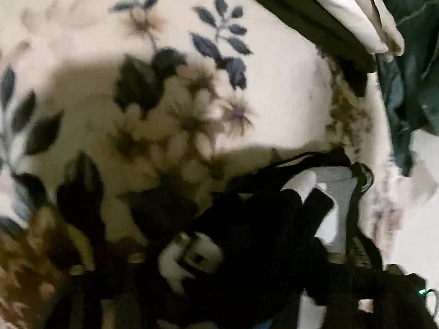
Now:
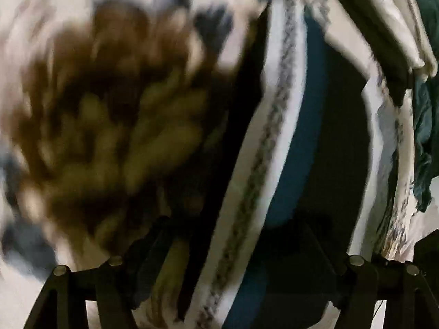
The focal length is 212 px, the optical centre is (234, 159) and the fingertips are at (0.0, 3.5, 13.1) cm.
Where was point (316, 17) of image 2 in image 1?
[224, 56]
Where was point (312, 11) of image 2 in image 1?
[218, 51]
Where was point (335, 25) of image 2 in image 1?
[259, 50]
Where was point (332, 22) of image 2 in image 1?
[253, 51]
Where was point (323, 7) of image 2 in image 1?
[235, 33]
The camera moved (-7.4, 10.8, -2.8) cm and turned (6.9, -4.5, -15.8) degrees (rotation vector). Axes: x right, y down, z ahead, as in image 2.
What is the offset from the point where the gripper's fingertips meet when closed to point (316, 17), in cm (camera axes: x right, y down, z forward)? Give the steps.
Same point in image 1: (224, 56)
Lens distortion: too large to triangulate
Depth by eye ≈ 19.2 cm
Right of the camera ≈ 9.4 cm
Down from the camera ≈ -16.5 cm
Offset = (right, down, depth) - fingertips = (9.4, -16.5, 19.2) - (0.0, 3.5, 13.1) = (9.4, -20.0, 6.1) cm
Would the fingertips close on that exact spot? no
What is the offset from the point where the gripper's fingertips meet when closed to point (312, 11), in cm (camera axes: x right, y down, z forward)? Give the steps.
Same point in image 1: (218, 51)
Lens distortion: too large to triangulate
Depth by eye ≈ 18.8 cm
Right of the camera ≈ 9.0 cm
Down from the camera ≈ -17.0 cm
Offset = (right, down, depth) - fingertips = (9.0, -17.0, 18.8) - (0.0, 3.5, 13.1) = (9.0, -20.5, 5.7) cm
Would the fingertips close on that exact spot? no
